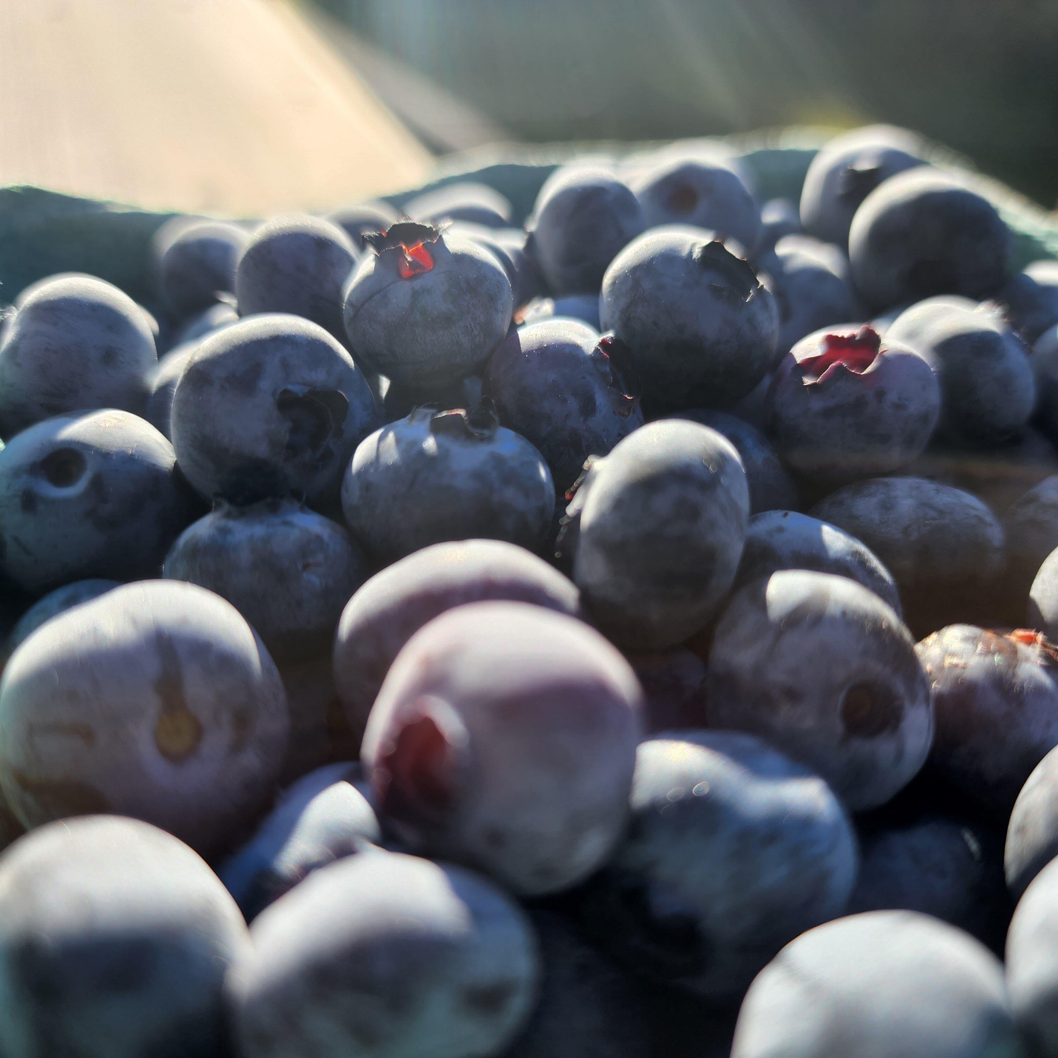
**Question:** The blueberry @ <508, 744> — depth, in cm? Leave out the unit.
**Answer:** 6.7

**Question:** Measure how far the blueberry @ <508, 744> and the blueberry calyx @ <842, 355> are from each other. (Unit: cm) Leave out the unit.
**Answer:** 5.5

**Question:** Not the length, the width: how wide is the blueberry @ <508, 744>, in cm? Leave out the unit.
**Answer:** 1.5

**Question:** Checking: how far is the blueberry calyx @ <842, 355> from my camera right now, in cm? Leave out the unit.
**Answer:** 10.8

